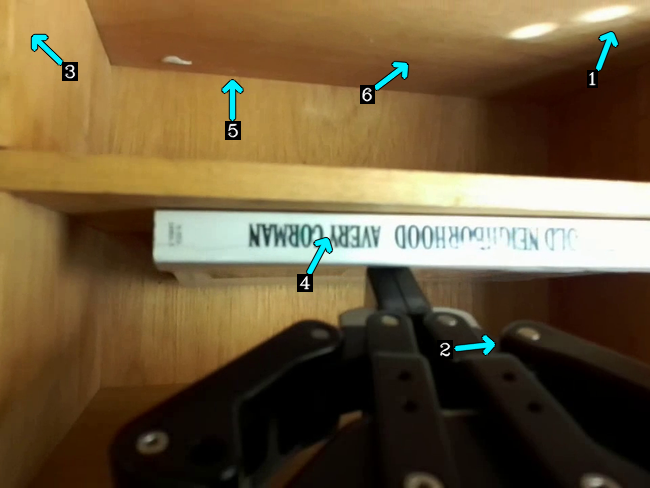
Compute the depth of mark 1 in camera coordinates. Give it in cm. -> 22.1
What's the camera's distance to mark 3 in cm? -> 12.3
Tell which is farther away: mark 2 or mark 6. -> mark 6
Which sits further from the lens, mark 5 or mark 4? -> mark 5
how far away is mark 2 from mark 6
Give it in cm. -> 16.9
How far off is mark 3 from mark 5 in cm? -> 14.5
